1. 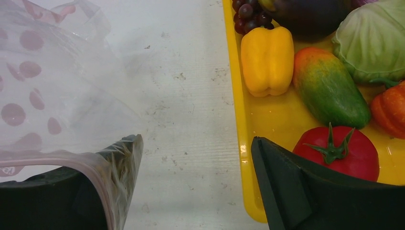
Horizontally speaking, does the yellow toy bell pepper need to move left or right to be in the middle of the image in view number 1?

Left

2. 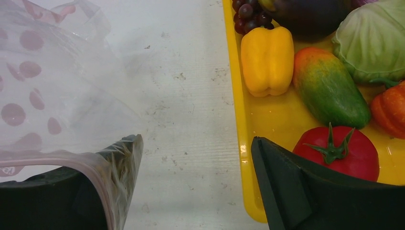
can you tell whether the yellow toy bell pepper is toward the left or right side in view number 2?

Right

